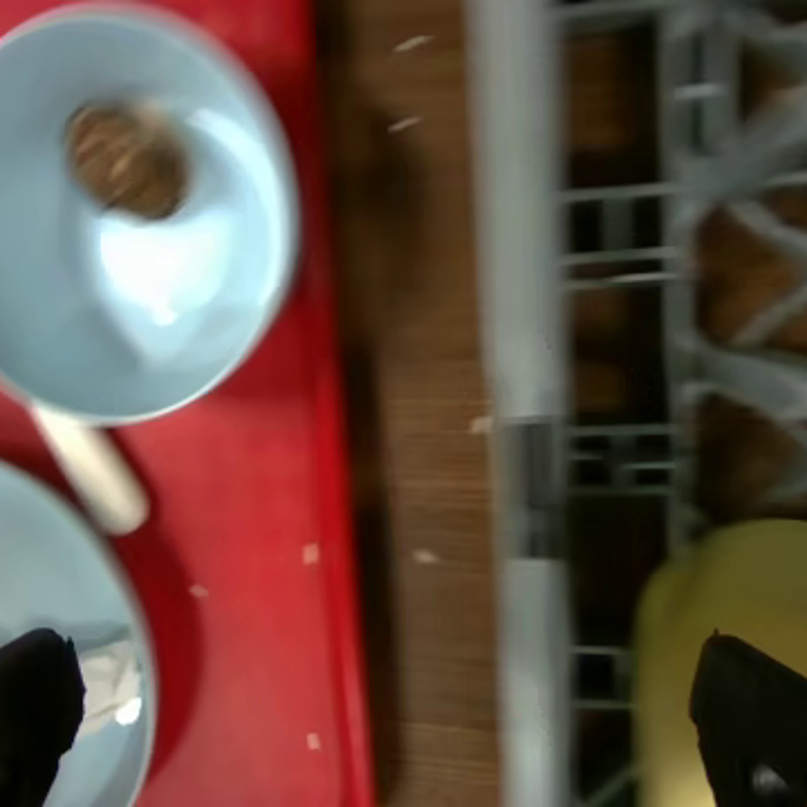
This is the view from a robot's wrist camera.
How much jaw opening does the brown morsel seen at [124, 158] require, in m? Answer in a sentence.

The brown morsel seen at [124, 158] measures 0.035 meters across.

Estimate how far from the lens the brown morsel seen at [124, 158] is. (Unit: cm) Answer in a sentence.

The distance from the camera to the brown morsel seen at [124, 158] is 22.5 centimeters.

